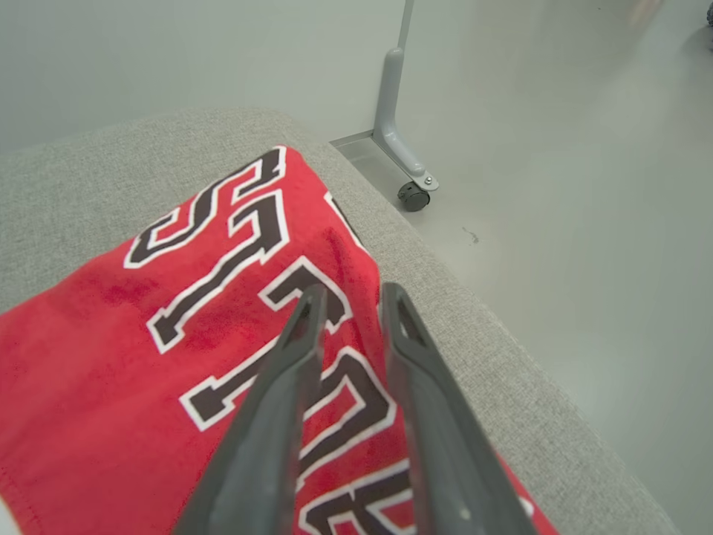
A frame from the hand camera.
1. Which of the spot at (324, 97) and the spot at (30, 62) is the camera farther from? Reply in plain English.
That would be the spot at (324, 97).
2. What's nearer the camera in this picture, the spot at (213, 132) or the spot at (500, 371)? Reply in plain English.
The spot at (500, 371), by the look of it.
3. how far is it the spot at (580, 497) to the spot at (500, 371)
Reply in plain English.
Around 0.062 meters, point to point.
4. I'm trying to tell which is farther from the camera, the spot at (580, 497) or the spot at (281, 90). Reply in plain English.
The spot at (281, 90), I'd say.
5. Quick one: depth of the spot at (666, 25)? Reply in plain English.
The spot at (666, 25) sits about 1.666 meters away.
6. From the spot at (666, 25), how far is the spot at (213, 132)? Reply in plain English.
Looks like 2.303 meters.
